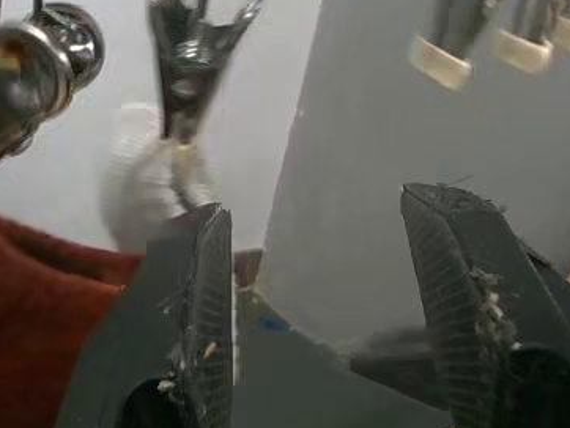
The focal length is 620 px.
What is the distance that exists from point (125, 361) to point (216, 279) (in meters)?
0.02

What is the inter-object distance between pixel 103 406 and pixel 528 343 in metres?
0.05

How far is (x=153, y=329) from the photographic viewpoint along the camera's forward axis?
0.240 feet

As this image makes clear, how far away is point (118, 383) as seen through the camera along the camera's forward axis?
68mm

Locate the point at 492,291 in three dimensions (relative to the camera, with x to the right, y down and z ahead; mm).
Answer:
(24, 9, 74)

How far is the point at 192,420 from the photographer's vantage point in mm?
69

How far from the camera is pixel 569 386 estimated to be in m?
0.07

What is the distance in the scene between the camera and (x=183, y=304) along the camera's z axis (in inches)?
3.00

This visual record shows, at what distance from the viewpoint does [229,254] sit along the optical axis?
10.0cm

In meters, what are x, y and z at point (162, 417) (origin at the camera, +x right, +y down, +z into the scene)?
(-0.013, 0.022, 0.069)

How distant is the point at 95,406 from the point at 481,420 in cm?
4.4

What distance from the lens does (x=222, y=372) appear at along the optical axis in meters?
0.08

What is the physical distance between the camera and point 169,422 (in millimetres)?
69

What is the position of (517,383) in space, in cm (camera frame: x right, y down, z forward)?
(2.5, 1.8, 6.9)

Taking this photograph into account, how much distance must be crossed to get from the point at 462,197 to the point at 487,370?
0.104ft

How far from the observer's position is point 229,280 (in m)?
0.10
